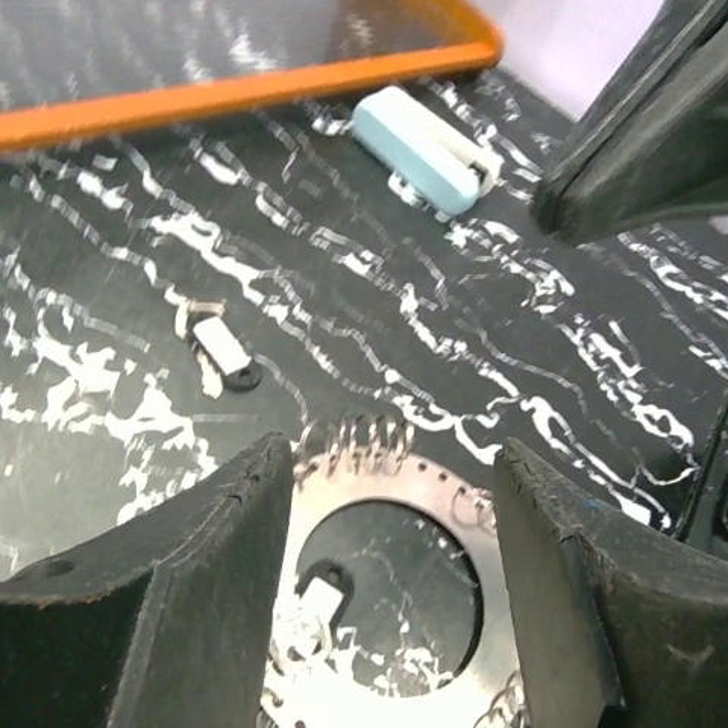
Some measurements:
Operator: Locate a pale white-blue clip with one point. Not visible? Then just say "n/a".
Robot: [420, 147]
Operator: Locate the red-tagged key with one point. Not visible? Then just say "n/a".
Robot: n/a
